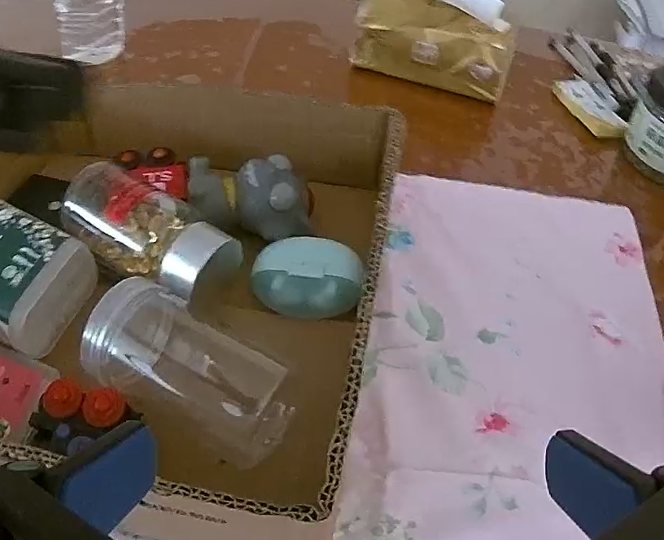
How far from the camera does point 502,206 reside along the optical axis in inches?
15.79

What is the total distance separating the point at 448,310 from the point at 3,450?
0.243 m

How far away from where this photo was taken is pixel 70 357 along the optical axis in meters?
0.294

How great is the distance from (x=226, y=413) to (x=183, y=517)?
4.5 centimetres

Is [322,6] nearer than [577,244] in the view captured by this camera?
No

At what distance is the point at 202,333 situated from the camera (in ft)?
0.819

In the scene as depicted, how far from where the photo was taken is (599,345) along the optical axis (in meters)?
0.329

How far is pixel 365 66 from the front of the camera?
1.659 feet

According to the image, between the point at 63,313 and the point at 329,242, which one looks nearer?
the point at 63,313

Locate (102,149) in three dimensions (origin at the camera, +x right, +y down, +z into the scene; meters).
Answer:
(-0.159, -0.084, 0.394)

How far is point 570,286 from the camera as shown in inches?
14.06

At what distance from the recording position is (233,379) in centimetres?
23.1

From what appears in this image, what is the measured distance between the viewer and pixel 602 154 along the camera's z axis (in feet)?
1.502

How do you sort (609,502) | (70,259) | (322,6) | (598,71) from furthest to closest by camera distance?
(322,6) > (598,71) > (70,259) > (609,502)

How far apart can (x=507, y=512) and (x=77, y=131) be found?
1.164 feet

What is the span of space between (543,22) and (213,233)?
47.53 inches

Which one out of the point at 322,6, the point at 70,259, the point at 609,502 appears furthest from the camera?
the point at 322,6

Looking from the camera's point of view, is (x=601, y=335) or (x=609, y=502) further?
(x=601, y=335)

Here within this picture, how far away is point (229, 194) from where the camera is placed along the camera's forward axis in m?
0.328

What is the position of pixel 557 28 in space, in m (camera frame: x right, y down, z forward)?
(0.505, -0.551, 1.227)

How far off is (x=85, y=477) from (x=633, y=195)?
0.439 meters

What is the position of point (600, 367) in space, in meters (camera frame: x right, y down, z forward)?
(0.153, 0.055, 0.319)

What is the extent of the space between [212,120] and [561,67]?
1.214ft
